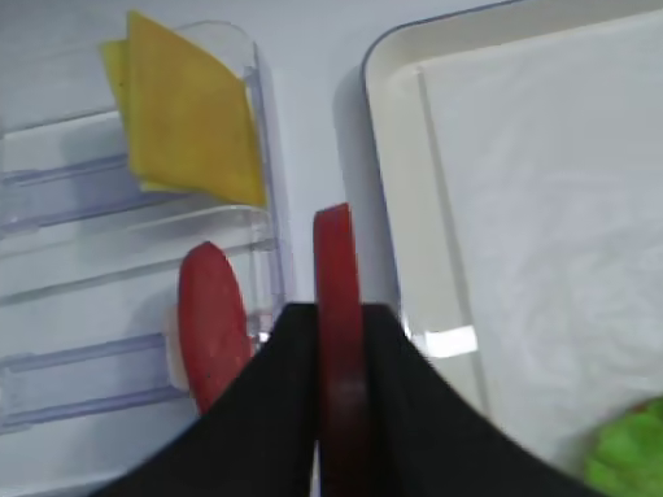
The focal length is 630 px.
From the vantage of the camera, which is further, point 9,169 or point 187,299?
point 9,169

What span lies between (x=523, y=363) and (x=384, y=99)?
0.156m

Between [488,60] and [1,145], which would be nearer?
[488,60]

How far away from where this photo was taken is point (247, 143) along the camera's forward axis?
33.7 centimetres

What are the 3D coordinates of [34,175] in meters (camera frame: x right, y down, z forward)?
(-0.176, -0.043, 0.378)

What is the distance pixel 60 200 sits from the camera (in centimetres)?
37.1

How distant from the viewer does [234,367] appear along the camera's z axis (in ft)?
0.896

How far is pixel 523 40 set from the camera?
0.343 metres

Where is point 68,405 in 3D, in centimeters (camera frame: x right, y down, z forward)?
(-13.7, 8.1, 34.2)

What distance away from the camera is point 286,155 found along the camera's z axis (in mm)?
352

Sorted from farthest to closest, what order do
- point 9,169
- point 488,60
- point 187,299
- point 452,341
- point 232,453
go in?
1. point 9,169
2. point 488,60
3. point 452,341
4. point 187,299
5. point 232,453

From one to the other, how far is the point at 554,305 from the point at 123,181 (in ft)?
0.799

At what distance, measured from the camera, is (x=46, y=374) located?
1.142ft

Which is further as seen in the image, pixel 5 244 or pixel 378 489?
pixel 5 244

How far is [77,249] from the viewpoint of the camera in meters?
0.362

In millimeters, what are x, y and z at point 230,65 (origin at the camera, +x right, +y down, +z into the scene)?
(-59, -107, 368)

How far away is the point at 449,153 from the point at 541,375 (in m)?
0.119

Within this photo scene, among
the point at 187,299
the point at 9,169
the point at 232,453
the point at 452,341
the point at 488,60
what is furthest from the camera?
the point at 9,169

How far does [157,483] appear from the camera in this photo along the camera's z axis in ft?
0.212

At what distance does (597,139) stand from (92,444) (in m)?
0.301

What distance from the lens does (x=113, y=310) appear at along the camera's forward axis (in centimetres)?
35.0

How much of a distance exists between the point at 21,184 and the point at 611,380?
337 mm
